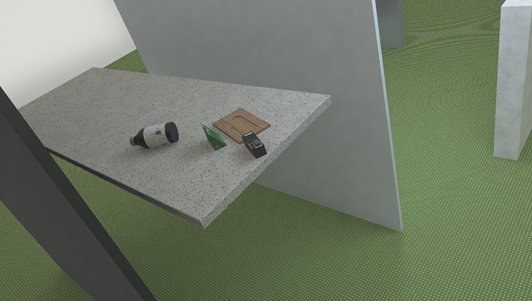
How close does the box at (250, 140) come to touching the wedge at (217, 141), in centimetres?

5.9

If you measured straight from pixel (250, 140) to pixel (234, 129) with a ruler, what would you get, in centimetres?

13.6

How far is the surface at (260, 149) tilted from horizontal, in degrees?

89

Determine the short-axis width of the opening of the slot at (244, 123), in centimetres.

3.1

